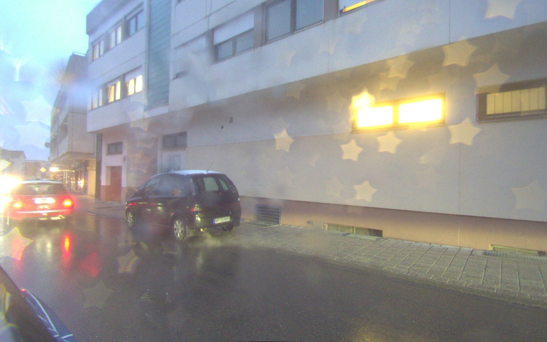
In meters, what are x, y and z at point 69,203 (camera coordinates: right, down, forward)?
(-6.14, 1.01, 8.75)

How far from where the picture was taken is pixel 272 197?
903 cm

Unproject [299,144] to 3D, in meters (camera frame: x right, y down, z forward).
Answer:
(0.89, -0.75, 8.45)

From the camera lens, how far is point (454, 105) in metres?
5.94

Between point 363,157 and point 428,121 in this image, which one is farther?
point 363,157

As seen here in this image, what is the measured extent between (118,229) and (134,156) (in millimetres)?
4182

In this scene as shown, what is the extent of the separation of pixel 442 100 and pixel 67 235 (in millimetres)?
10769

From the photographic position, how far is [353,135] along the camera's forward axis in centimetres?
733

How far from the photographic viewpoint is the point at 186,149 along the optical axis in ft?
39.9

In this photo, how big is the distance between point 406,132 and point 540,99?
2269mm

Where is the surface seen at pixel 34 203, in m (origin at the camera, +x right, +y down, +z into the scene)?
(-6.76, 0.93, 8.18)

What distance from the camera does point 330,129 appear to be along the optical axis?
25.5 ft

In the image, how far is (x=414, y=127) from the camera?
6.38 meters

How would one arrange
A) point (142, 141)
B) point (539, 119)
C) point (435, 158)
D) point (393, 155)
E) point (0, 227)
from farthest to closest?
point (142, 141)
point (0, 227)
point (393, 155)
point (435, 158)
point (539, 119)

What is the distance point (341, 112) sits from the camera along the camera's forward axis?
7.58 meters

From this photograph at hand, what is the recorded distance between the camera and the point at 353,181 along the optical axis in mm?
7310

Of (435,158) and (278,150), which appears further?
(278,150)

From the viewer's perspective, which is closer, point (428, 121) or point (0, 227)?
point (428, 121)

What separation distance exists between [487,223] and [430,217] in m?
0.97

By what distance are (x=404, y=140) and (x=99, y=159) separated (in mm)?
20913

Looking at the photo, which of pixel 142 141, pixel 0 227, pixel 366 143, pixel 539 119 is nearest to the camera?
pixel 539 119

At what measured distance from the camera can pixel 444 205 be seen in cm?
597

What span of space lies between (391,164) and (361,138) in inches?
39.5
